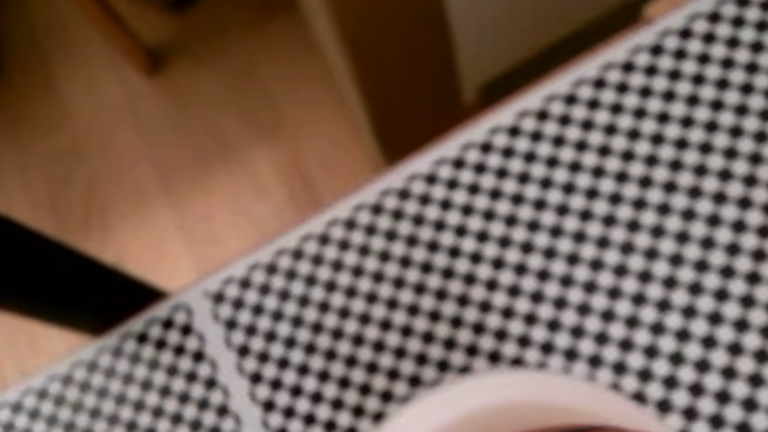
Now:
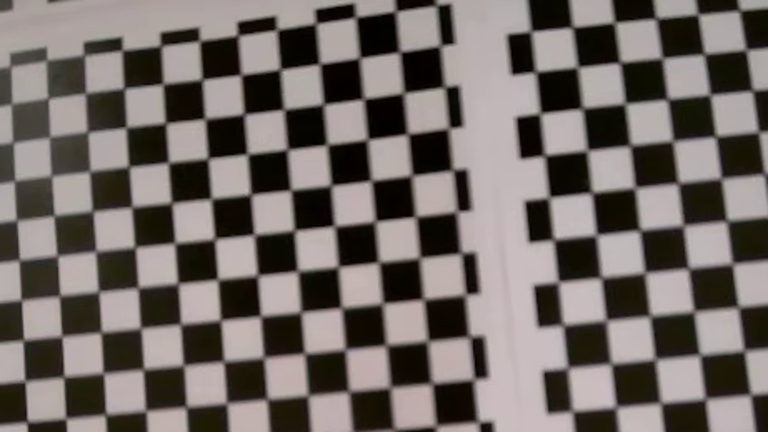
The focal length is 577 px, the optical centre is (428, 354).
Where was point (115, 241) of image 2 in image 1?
out of view
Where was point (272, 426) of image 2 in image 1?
out of view
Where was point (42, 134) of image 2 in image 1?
out of view
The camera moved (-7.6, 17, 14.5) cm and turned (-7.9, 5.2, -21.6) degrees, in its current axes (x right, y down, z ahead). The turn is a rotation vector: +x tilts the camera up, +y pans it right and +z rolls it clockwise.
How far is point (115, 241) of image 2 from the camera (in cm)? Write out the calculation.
Match in image 1: out of view, so can't triangulate
Estimated depth ≈ 10.3 cm
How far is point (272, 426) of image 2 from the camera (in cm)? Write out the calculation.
Match in image 1: out of view, so can't triangulate
Estimated depth ≈ 10.0 cm
